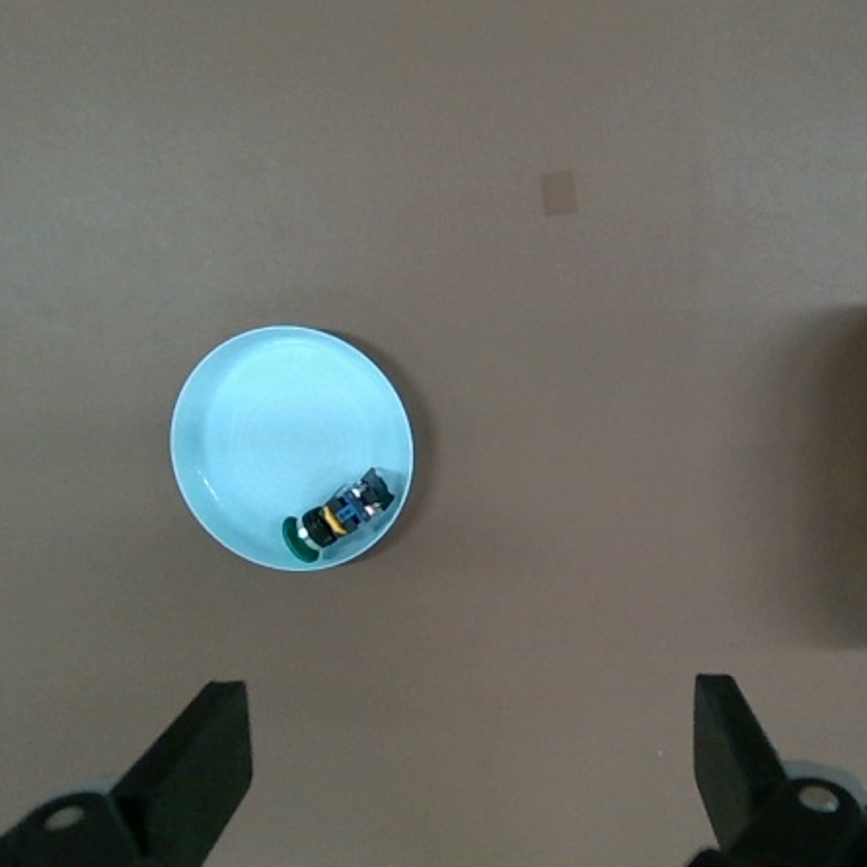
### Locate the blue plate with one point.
column 265, row 419

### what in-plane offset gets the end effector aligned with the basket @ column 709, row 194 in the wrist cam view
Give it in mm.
basket not visible

